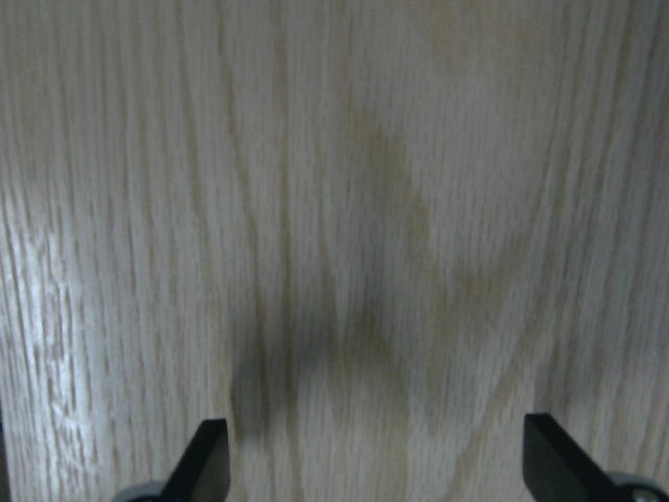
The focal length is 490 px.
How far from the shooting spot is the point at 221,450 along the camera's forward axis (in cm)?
13.8

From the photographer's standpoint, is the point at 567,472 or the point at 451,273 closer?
the point at 567,472

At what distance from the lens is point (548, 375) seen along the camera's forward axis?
0.168 meters

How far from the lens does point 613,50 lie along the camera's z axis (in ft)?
0.493

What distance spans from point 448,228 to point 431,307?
1.06 inches

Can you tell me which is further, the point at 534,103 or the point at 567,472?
the point at 534,103

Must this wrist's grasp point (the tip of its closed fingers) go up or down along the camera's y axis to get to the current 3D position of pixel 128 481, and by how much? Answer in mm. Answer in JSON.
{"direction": "down", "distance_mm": 22}

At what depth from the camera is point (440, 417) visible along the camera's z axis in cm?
16.9

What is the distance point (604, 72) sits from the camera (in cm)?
15.1

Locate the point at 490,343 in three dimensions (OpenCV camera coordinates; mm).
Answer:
(53, 31, 165)

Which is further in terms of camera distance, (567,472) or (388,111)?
(388,111)

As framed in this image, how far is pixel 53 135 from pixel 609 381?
20.0 centimetres

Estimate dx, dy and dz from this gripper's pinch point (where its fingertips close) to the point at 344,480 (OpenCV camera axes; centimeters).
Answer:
(-0.9, 2.3, 1.1)

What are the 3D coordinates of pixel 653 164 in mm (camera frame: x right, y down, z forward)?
(103, -29, 157)

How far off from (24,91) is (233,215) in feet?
0.235

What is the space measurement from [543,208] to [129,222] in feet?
0.433

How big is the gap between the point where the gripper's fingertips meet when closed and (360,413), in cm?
0.8

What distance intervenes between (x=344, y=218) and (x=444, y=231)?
3.3cm

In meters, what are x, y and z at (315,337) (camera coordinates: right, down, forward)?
(-0.007, 0.028, 0.162)

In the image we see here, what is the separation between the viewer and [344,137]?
15.0 centimetres

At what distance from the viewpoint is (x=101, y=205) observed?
0.493 feet

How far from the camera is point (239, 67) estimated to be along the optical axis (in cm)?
14.5

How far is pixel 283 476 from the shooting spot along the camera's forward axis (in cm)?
17.0

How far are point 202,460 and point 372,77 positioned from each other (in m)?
0.118

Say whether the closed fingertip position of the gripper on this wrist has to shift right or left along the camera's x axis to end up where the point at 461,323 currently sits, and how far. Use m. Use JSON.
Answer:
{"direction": "right", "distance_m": 0.030}
